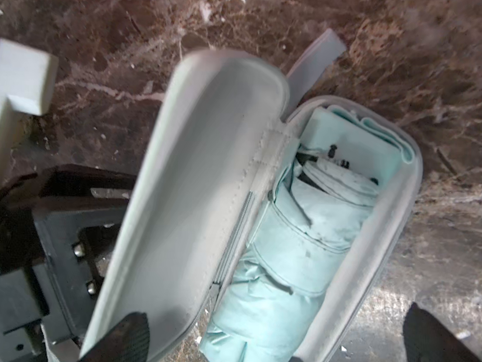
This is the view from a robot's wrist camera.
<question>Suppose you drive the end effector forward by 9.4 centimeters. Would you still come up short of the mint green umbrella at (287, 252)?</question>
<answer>no</answer>
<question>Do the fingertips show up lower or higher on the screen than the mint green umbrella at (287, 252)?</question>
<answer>lower</answer>
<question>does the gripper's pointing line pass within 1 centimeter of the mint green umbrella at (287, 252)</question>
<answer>no</answer>
